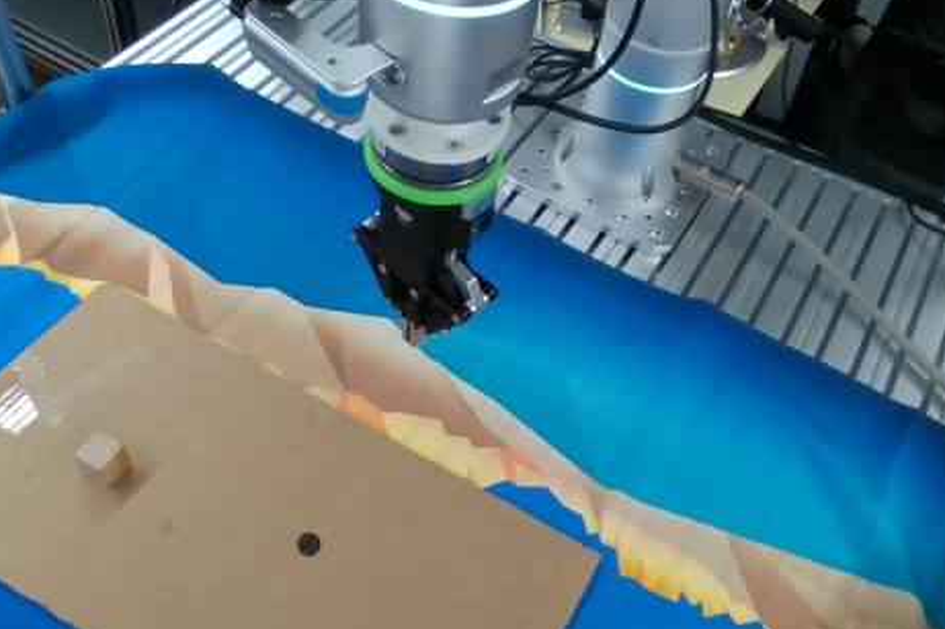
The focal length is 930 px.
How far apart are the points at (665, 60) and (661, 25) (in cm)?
4.1
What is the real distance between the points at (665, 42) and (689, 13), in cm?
3.9
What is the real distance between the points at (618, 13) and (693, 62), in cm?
9.6
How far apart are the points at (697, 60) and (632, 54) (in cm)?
7.1
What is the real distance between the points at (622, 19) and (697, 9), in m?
0.08
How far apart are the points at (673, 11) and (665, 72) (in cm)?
7.2
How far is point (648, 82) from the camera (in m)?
1.01
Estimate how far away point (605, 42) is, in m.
1.03
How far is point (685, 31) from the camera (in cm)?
95.9
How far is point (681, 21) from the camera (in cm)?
94.9
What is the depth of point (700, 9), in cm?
94.0
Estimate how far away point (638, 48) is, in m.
0.98
